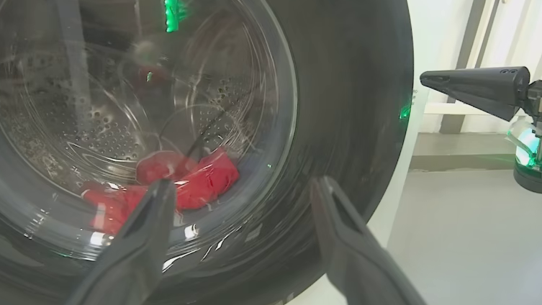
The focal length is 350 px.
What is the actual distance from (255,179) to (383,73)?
0.17m

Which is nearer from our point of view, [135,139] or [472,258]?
[135,139]

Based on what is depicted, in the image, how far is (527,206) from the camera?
1.27m

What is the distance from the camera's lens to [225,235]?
1.227 ft

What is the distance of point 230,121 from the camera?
1.260 feet

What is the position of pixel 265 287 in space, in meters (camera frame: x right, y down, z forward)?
(-0.006, 0.140, 0.362)

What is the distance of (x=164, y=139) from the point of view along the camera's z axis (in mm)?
383

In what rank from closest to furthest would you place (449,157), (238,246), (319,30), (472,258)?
(319,30) → (238,246) → (472,258) → (449,157)

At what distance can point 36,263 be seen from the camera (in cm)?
31.2

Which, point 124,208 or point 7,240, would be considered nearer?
point 7,240

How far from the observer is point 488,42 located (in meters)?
1.57

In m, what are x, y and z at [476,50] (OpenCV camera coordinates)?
(0.874, -0.434, 1.552)

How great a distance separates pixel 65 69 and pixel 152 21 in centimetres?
9.8

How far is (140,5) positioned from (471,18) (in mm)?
1561

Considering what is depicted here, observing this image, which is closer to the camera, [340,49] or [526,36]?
[340,49]

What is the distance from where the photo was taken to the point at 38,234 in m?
0.32

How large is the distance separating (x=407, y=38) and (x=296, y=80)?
93mm

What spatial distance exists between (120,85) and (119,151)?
76mm

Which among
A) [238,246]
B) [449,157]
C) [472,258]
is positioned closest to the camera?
[238,246]

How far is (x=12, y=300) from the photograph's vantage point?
303 millimetres

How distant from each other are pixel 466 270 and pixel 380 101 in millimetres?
797

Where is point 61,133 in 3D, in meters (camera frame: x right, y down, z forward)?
(-0.220, -0.020, 0.352)

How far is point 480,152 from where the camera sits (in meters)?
1.53
